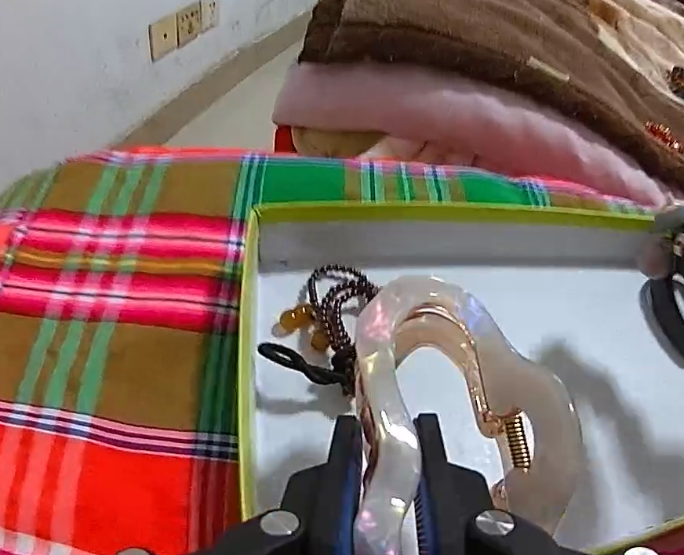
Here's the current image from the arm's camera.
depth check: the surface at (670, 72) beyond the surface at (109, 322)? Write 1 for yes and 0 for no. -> 1
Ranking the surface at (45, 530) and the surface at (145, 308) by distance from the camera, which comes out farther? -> the surface at (145, 308)
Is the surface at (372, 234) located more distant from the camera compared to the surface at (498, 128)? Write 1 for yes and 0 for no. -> 0
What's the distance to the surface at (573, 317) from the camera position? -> 0.215 m
